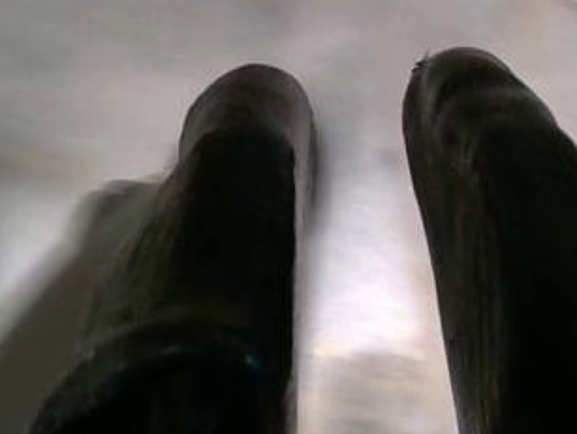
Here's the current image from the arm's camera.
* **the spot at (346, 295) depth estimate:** 655 mm.
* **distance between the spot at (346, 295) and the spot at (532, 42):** 264 mm.
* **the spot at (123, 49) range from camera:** 604 mm.
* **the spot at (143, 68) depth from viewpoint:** 607 mm.
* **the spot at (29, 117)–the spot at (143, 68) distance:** 102 mm.
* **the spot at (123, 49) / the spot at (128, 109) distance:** 48 mm.
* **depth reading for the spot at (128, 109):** 614 mm.
